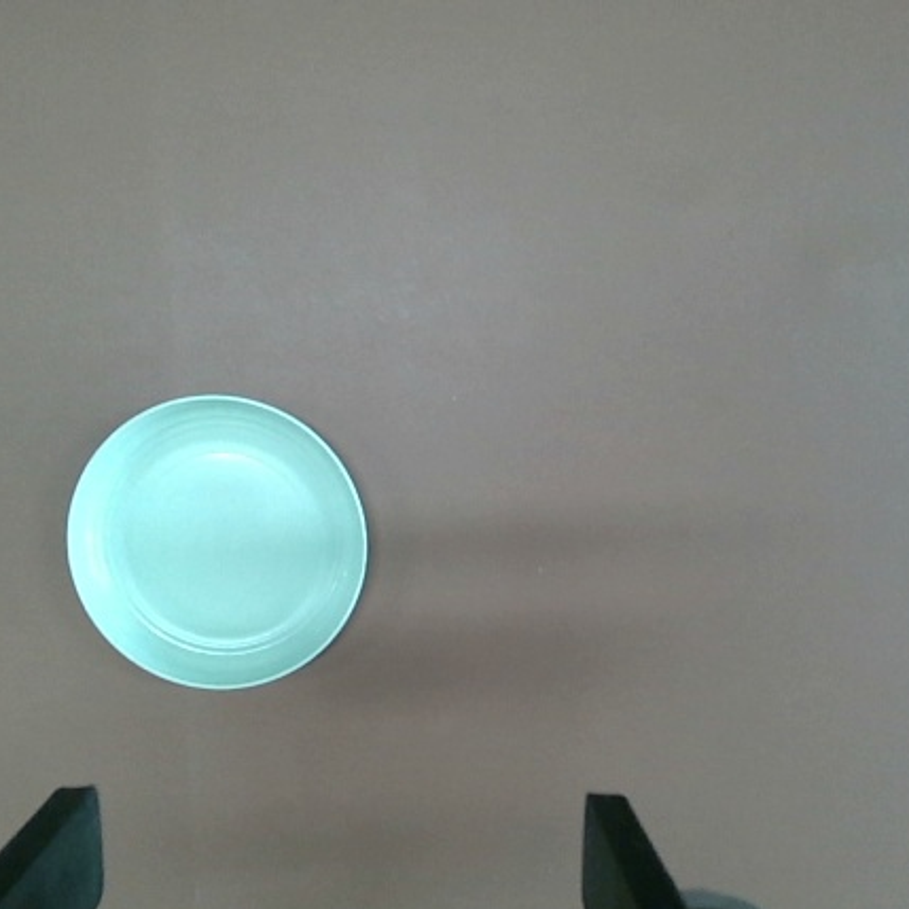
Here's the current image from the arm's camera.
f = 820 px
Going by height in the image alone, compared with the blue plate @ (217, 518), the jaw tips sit lower.
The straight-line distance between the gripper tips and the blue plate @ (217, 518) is 419 mm.
